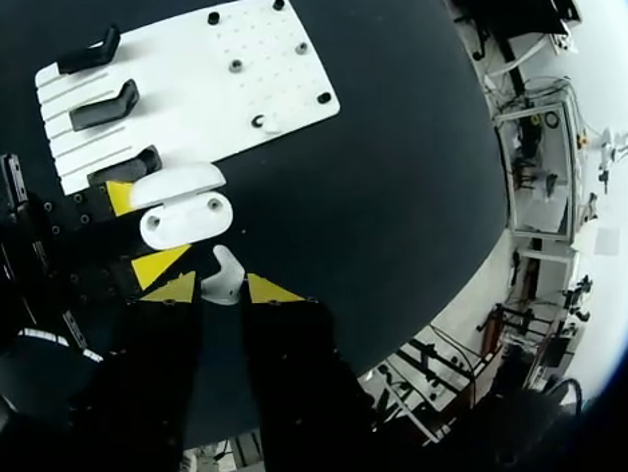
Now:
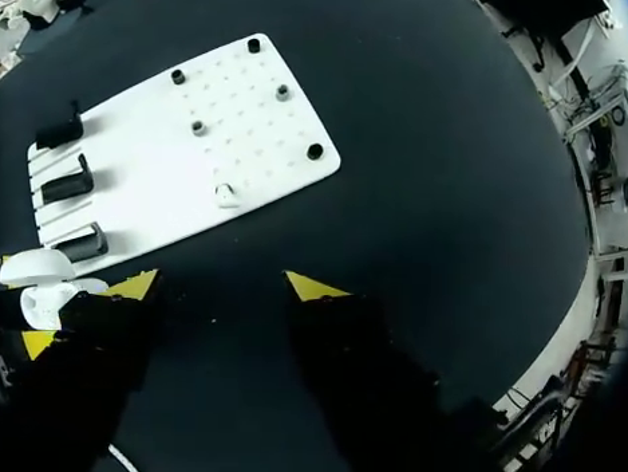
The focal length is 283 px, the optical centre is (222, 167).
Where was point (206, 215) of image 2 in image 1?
[242, 139]
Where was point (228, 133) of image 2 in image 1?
[258, 73]
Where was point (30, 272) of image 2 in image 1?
[188, 187]
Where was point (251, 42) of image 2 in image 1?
[277, 1]
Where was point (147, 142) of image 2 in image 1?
[185, 73]
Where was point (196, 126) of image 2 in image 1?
[235, 64]
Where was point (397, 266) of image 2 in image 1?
[373, 189]
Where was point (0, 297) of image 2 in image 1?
[100, 231]
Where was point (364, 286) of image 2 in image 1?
[353, 201]
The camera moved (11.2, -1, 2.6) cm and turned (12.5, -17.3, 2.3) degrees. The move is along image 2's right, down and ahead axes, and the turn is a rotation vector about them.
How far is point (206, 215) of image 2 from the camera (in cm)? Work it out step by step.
In image 1: (242, 139)
Lens distortion: small
Corrected for the turn = (242, 139) rotated by (-12.5, 17.3, -2.3) degrees = (333, 199)
Parallax in x = 333 − 206 = 127 px
Pixels from centre = 333 − 222 = 111 px
Depth = (focal length × move right − pixels from centre × move ahead) ÷ parallax = (283 × 11.2 − 111 × 2.6) ÷ 127 = (3169.6 − 288.6) ÷ 127 = 2881 ÷ 127 = 22.7 cm
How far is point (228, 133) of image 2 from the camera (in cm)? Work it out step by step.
In image 1: (258, 73)
Lens distortion: small
Corrected for the turn = (258, 73) rotated by (-12.5, 17.3, -2.3) degrees = (344, 130)
Parallax in x = 344 − 228 = 116 px
Pixels from centre = 344 − 222 = 122 px
Depth = (focal length × move right − pixels from centre × move ahead) ÷ parallax = (283 × 11.2 − 122 × 2.6) ÷ 116 = (3169.6 − 317.2) ÷ 116 = 2852.4 ÷ 116 = 24.6 cm
